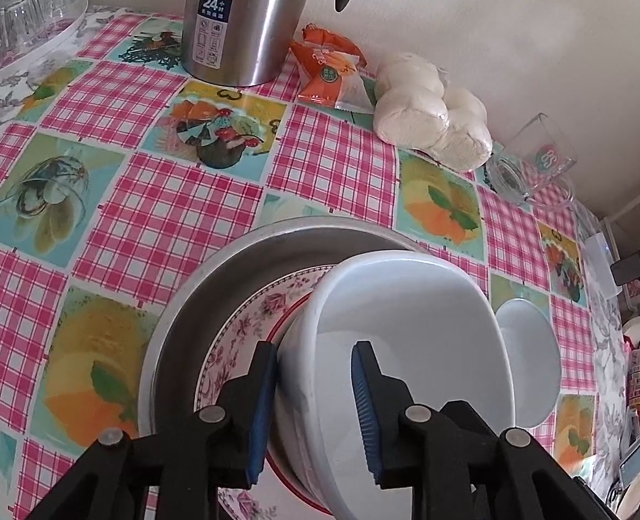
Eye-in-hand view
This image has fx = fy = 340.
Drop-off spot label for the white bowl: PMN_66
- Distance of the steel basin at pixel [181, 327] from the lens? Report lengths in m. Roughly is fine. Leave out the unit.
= 0.16
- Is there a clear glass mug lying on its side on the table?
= Yes, there is.
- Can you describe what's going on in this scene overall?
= A black two-fingered gripper is reaching over a metal basin holding white bowls and a patterned plate. The basin sits on a table with a colorful covering, and a metal container, an orange packet, some round white items in clear wrap and a glass mug stand toward the back.
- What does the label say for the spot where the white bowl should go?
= The white bowl should go to the spot labeled PMN_66.
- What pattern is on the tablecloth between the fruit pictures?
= Pink and white checks.
